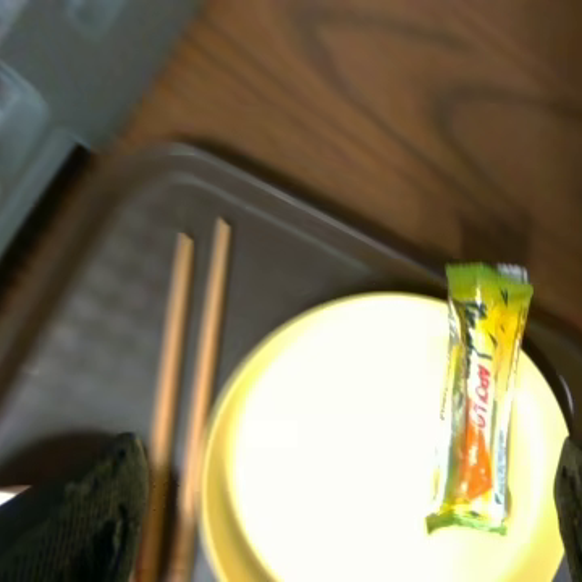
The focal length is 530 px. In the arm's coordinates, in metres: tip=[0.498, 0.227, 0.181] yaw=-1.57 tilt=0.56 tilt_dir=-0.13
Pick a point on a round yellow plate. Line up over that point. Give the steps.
Round yellow plate: at (322, 429)
Going straight down, the gripper lands at: (317, 396)
Offset right in the image ≈ 0.003 m
Offset up in the image ≈ -0.017 m
Image right, in the arm's axes = (cos(yaw), sin(yaw)) = (cos(-1.57), sin(-1.57)) = (0.001, -1.000)
Image up, in the arm's axes = (-sin(yaw), cos(yaw)) = (1.000, 0.001)
Move = offset right × image right + offset up × image up = 0.003 × (0.001, -1.000) + (-0.017) × (1.000, 0.001) = (-0.017, -0.003) m
New position = tip + move = (0.498, 0.227) + (-0.017, -0.003) = (0.481, 0.224) m
Distance to move = √((-0.017)² + (-0.003)²) = 0.017 m
Lined up before moving (within 0.02 m)? 0.017 < 0.02, so yes
